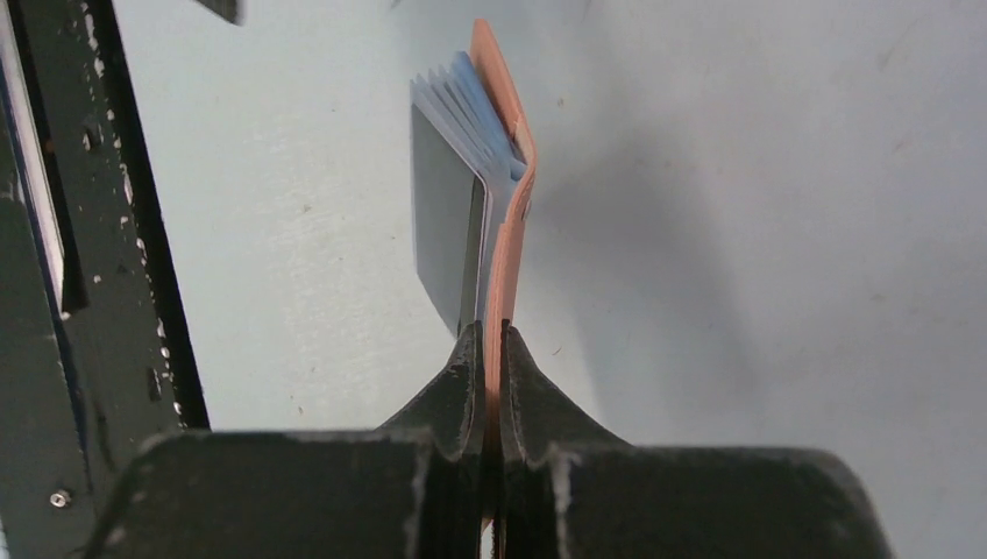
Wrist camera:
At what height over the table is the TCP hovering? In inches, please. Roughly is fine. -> 6 inches.
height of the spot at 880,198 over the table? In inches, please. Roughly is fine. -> 0 inches.
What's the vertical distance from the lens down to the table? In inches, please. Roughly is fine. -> 11 inches.
